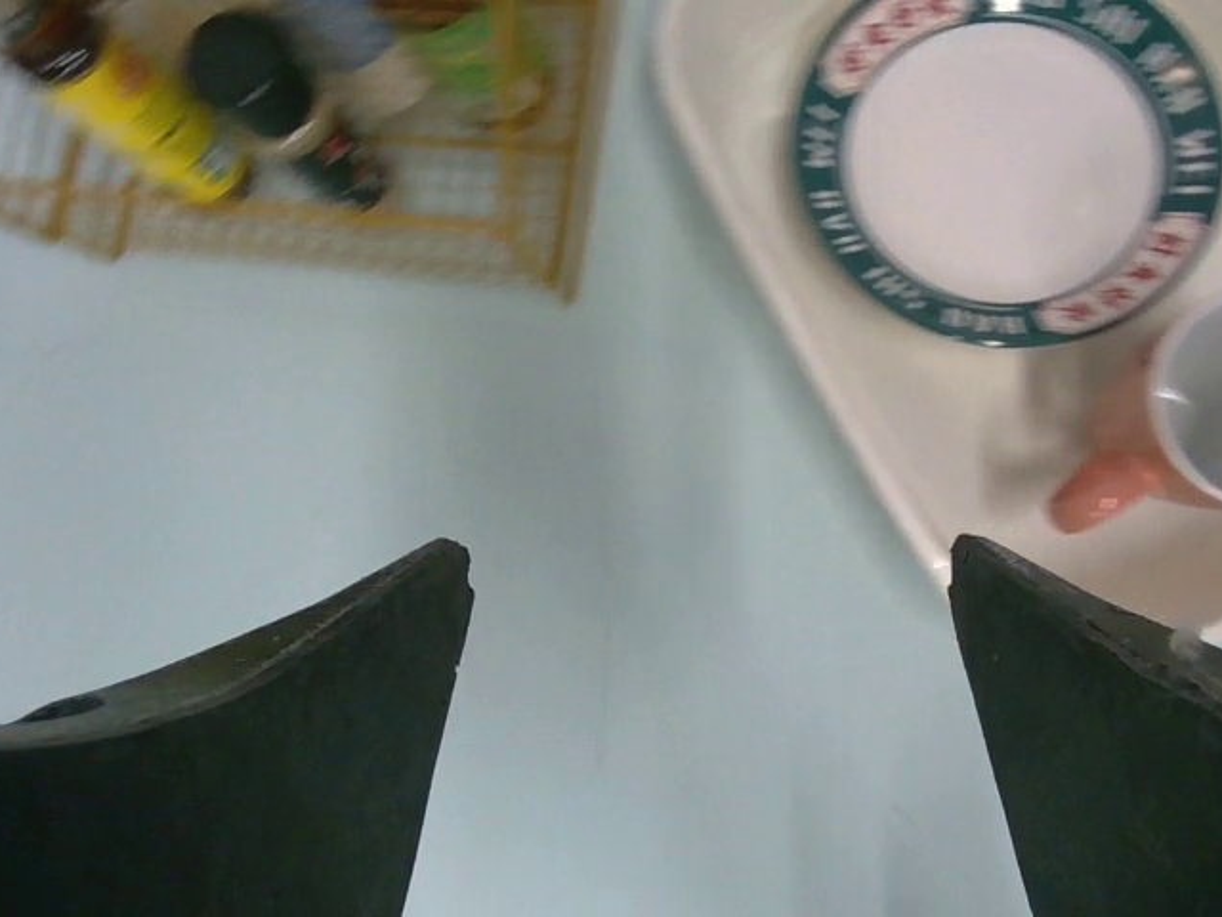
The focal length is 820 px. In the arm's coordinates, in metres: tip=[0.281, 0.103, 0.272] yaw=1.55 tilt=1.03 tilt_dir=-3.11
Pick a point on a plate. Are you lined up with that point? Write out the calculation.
Plate: pixel (1011, 125)
Where the gripper would land if it went straight down: (758, 569)
Offset right in the image ≈ 0.127 m
Offset up in the image ≈ 0.217 m
Image right, in the arm's axes = (cos(yaw), sin(yaw)) = (cos(1.55), sin(1.55)) = (0.021, 1.000)
Image up, in the arm's axes = (-sin(yaw), cos(yaw)) = (-1.000, 0.021)
Move = offset right × image right + offset up × image up = 0.127 × (0.021, 1.000) + 0.217 × (-1.000, 0.021) = (-0.214, 0.132) m
Target = tip + move = (0.281, 0.103) + (-0.214, 0.132) = (0.067, 0.235) m
Length of the move = √((-0.214)² + 0.132²) = 0.251 m
Lined up (within 0.02 m)? 0.251 ≥ 0.02, so no
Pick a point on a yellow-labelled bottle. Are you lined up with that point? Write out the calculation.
Yellow-labelled bottle: pixel (128, 100)
Where the gripper would land if it went straight down: (758, 569)
Offset right in the image ≈ -0.239 m
Offset up in the image ≈ 0.179 m
Image right, in the arm's axes = (cos(yaw), sin(yaw)) = (cos(1.55), sin(1.55)) = (0.021, 1.000)
Image up, in the arm's axes = (-sin(yaw), cos(yaw)) = (-1.000, 0.021)
Move = offset right × image right + offset up × image up = -0.239 × (0.021, 1.000) + 0.179 × (-1.000, 0.021) = (-0.184, -0.235) m
Target = tip + move = (0.281, 0.103) + (-0.184, -0.235) = (0.097, -0.132) m
Length of the move = √((-0.184)² + (-0.235)²) = 0.298 m
Lined up (within 0.02 m)? 0.298 ≥ 0.02, so no
